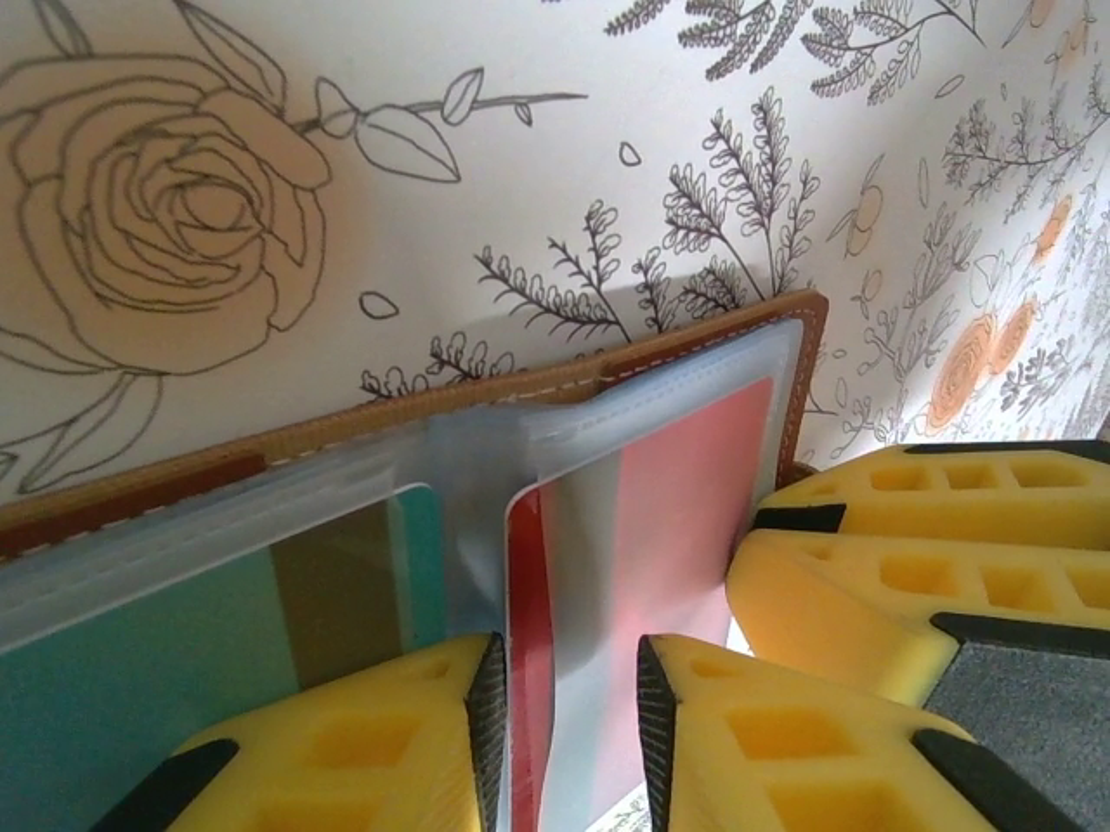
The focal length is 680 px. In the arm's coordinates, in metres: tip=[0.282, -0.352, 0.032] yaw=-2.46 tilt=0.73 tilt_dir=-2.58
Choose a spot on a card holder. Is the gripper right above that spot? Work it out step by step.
Card holder: pixel (519, 387)
Spot straight below the gripper: (540, 634)
Offset right in the picture ~ 0.004 m
Offset up in the picture ~ 0.037 m
Picture right, in the arm's axes = (cos(yaw), sin(yaw)) = (cos(-2.46), sin(-2.46)) = (-0.777, -0.630)
Picture up, in the arm's axes = (-sin(yaw), cos(yaw)) = (0.630, -0.777)
Move = offset right * picture right + offset up * picture up = 0.004 * (-0.777, -0.630) + 0.037 * (0.630, -0.777) = (0.020, -0.031) m
New position = tip + move = (0.282, -0.352) + (0.020, -0.031) = (0.302, -0.383) m
Length of the move = sqrt(0.020**2 + (-0.031)**2) = 0.037 m
Lined up (within 0.02 m)? 0.037 >= 0.02, so no
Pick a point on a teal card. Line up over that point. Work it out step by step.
Teal card: pixel (156, 675)
Spot straight below the gripper: (540, 634)
Offset right in the picture ~ -0.044 m
Offset up in the picture ~ 0.024 m (measured parallel to the ground, though from here the point appears below the landing spot)
Picture right, in the arm's axes = (cos(yaw), sin(yaw)) = (cos(-2.46), sin(-2.46)) = (-0.777, -0.630)
Picture up, in the arm's axes = (-sin(yaw), cos(yaw)) = (0.630, -0.777)
Move = offset right * picture right + offset up * picture up = -0.044 * (-0.777, -0.630) + 0.024 * (0.630, -0.777) = (0.049, 0.009) m
New position = tip + move = (0.282, -0.352) + (0.049, 0.009) = (0.331, -0.343) m
Length of the move = sqrt(0.049**2 + 0.009**2) = 0.050 m
Lined up to begin with (within 0.02 m)? 0.050 >= 0.02, so no
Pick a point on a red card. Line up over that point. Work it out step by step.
Red card: pixel (677, 503)
Spot straight below the gripper: (540, 634)
Offset right in the picture ~ 0.029 m
Offset up in the picture ~ 0.009 m
Picture right, in the arm's axes = (cos(yaw), sin(yaw)) = (cos(-2.46), sin(-2.46)) = (-0.777, -0.630)
Picture up, in the arm's axes = (-sin(yaw), cos(yaw)) = (0.630, -0.777)
Move = offset right * picture right + offset up * picture up = 0.029 * (-0.777, -0.630) + 0.009 * (0.630, -0.777) = (-0.017, -0.025) m
New position = tip + move = (0.282, -0.352) + (-0.017, -0.025) = (0.265, -0.377) m
Length of the move = sqrt((-0.017)**2 + (-0.025)**2) = 0.030 m
Lined up to begin with (within 0.02 m)? 0.030 >= 0.02, so no
